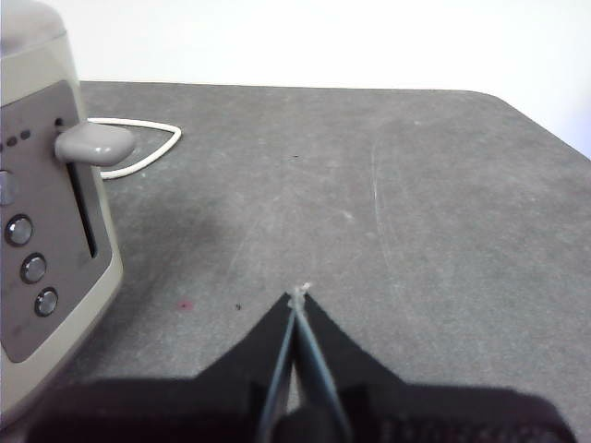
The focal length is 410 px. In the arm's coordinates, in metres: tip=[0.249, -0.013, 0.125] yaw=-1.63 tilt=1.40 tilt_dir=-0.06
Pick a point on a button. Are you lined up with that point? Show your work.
Button: at (92, 144)
Going straight down, the gripper lands: below the image
Gap right in the image ~ -0.096 m
Gap up in the image ~ 0.078 m
Image right, in the arm's axes = (cos(yaw), sin(yaw)) = (cos(-1.63), sin(-1.63)) = (-0.059, -0.998)
Image up, in the arm's axes = (-sin(yaw), cos(yaw)) = (0.998, -0.059)
Move = gap right * image right + gap up * image up = -0.096 * (-0.059, -0.998) + 0.078 * (0.998, -0.059) = (0.084, 0.091) m
Target = tip + move = (0.249, -0.013) + (0.084, 0.091) = (0.333, 0.078) m
Distance to move = sqrt(0.084**2 + 0.091**2) = 0.124 m
Lined up (within 0.02 m)? 0.124 >= 0.02, so no
